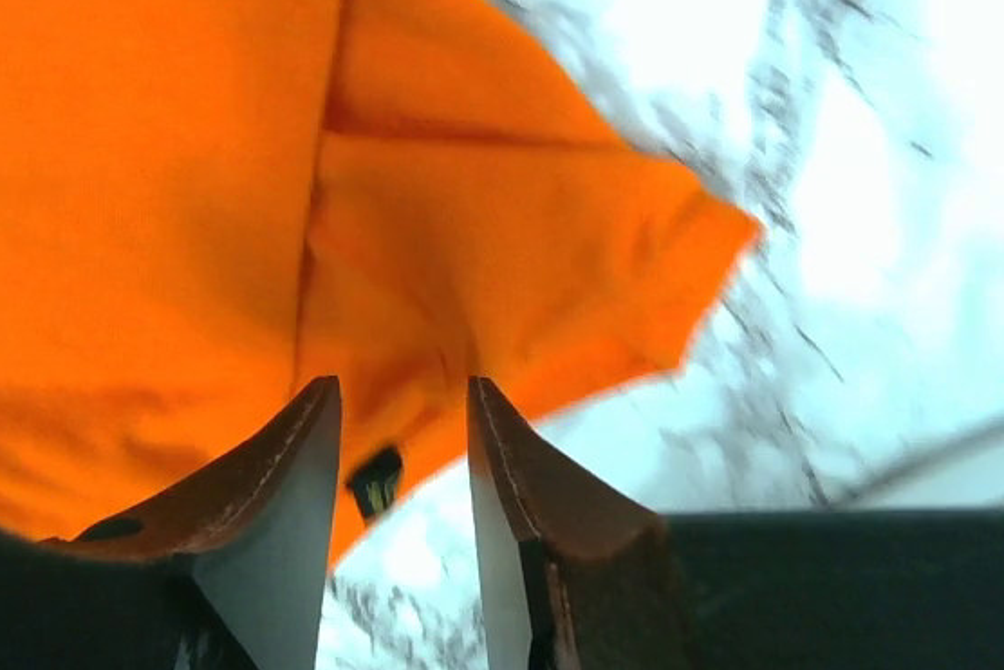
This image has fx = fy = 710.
Give me the range from the camera to the small dark tag at (376, 481).
1: 18.1 centimetres
2: 9.1 centimetres
Answer:
1
i need the depth for the orange cloth at (199, 150)
1: 6.6 centimetres
2: 13.7 centimetres
Answer:
2
Give me the width of the small dark tag at (376, 481), please.
1: 2.9 centimetres
2: 1.5 centimetres
Answer:
2
